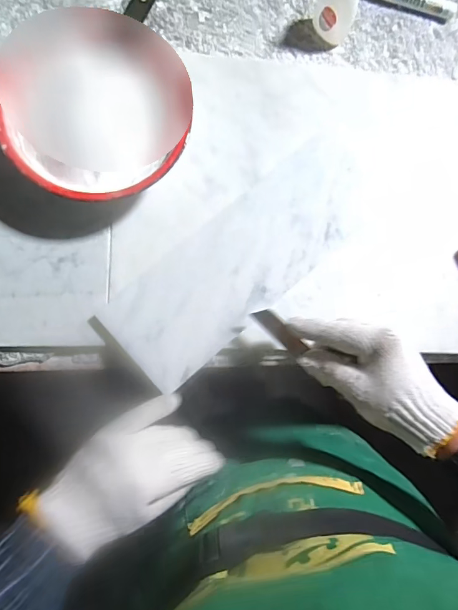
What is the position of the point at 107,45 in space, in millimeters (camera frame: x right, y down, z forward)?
(-106, -225, 386)

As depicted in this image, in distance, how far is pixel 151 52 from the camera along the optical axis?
399 mm

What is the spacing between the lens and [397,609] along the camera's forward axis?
172 millimetres

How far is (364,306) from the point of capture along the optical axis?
437mm

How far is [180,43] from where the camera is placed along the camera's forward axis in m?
0.47

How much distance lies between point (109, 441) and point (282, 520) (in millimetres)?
154

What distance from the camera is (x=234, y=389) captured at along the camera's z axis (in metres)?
1.02

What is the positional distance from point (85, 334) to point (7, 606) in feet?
0.70

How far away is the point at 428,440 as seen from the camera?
1.057 feet

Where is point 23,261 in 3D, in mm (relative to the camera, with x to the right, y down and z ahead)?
(-192, -40, 403)

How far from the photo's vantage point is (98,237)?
41.8 centimetres

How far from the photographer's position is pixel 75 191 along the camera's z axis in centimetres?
37.3

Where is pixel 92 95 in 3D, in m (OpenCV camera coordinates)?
(-0.121, -0.184, 0.389)

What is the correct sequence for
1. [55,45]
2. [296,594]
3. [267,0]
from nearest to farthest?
[296,594] < [55,45] < [267,0]

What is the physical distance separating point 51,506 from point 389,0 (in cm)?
61.8

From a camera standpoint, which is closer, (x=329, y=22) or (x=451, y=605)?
(x=451, y=605)

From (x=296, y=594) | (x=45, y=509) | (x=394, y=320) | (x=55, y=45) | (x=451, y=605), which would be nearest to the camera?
(x=451, y=605)

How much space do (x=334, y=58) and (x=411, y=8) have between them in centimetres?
11.0

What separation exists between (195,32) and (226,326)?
31.8 cm

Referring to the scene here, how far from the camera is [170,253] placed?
41.5 cm

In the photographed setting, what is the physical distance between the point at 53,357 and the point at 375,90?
17.18 inches

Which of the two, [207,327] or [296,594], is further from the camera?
[207,327]
